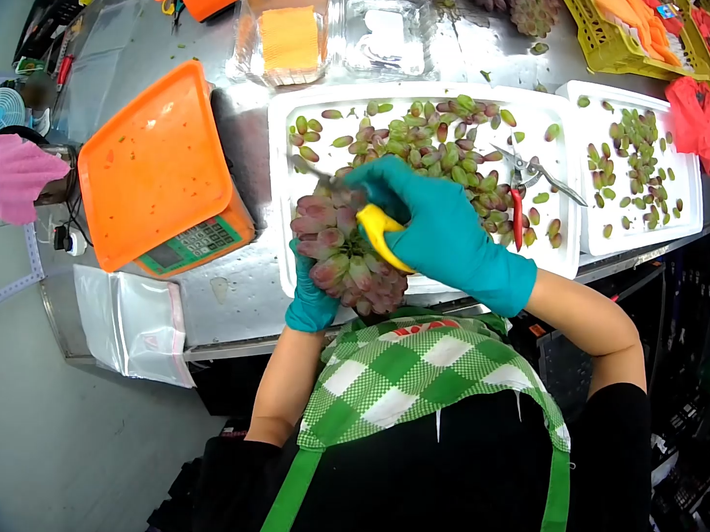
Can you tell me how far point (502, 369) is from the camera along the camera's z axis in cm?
17.2

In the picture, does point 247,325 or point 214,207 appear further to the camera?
point 247,325

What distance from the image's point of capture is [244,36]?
0.343 meters

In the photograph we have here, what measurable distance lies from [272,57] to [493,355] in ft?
1.566

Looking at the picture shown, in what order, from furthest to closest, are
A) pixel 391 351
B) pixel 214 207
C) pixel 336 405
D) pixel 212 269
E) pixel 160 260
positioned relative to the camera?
pixel 212 269
pixel 160 260
pixel 214 207
pixel 391 351
pixel 336 405

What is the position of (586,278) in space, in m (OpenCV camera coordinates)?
(0.410, 0.021, 0.415)

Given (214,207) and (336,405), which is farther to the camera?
(214,207)

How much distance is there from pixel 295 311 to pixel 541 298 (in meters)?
0.254

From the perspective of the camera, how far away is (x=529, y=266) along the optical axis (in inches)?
7.93

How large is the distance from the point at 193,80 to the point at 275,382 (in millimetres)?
414

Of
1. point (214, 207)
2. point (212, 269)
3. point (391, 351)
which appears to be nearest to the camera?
point (391, 351)

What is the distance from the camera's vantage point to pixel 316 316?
33.4 cm

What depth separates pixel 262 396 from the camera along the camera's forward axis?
13.61 inches

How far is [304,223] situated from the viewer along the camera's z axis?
247 mm

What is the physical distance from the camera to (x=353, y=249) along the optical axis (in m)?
0.261

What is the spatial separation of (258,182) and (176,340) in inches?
14.17

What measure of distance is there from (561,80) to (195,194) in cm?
62.8

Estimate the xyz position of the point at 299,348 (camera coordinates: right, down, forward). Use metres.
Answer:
(-0.066, 0.097, 0.342)

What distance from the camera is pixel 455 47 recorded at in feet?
1.221

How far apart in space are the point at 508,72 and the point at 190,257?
0.617 metres

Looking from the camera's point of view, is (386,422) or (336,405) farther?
(336,405)

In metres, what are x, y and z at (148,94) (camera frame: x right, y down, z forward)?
(-0.310, -0.255, 0.311)

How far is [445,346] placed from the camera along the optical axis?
0.216 metres
